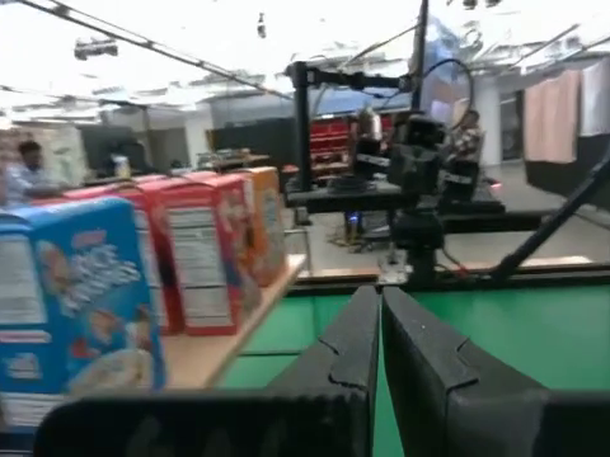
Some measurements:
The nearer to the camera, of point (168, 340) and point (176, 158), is point (168, 340).
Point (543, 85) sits 4.27 meters from the camera.
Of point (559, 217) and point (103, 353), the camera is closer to point (103, 353).
